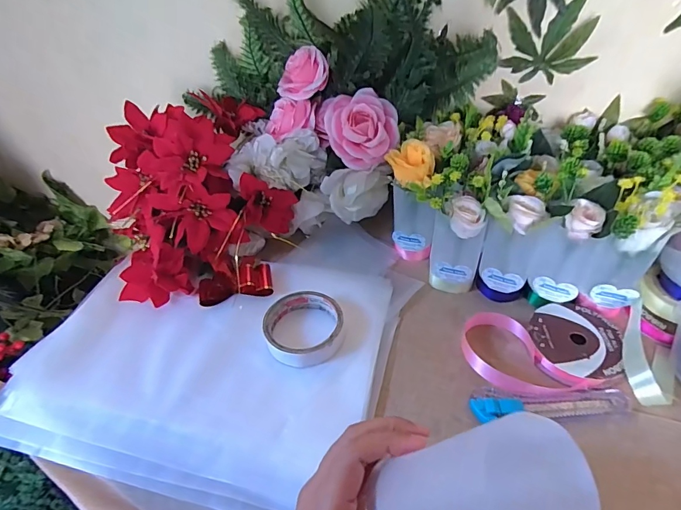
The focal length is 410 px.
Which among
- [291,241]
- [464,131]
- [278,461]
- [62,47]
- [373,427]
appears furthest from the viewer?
[62,47]

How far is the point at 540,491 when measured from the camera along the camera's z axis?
176 millimetres

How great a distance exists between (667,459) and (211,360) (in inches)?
17.03

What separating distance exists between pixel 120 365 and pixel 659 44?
2.278ft

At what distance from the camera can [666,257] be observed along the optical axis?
0.43 m

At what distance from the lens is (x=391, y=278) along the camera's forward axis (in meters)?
0.53

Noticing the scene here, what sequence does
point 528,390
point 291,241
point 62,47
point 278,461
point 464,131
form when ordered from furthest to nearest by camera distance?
point 62,47 → point 291,241 → point 464,131 → point 528,390 → point 278,461

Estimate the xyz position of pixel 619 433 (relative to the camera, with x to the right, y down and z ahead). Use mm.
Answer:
(250, 160, 367)

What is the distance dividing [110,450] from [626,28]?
2.297 feet

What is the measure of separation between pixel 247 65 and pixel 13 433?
0.53 meters

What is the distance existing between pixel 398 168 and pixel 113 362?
0.39m

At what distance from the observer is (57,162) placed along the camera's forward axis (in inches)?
40.37

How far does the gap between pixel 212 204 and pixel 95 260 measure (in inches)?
27.97

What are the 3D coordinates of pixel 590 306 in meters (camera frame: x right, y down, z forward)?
(0.288, 0.059, 0.470)

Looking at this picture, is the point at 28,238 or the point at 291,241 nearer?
the point at 291,241

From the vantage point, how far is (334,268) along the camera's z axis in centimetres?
54.0

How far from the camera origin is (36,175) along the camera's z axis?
1.02 metres

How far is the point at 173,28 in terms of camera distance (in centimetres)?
105.0

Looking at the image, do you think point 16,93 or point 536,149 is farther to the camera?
point 16,93

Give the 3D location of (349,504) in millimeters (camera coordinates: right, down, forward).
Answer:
(5, 133, 218)

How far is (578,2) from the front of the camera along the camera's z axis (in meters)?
0.46

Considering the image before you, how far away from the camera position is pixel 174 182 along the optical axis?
1.587 feet

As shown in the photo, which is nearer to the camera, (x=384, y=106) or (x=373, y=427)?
(x=373, y=427)
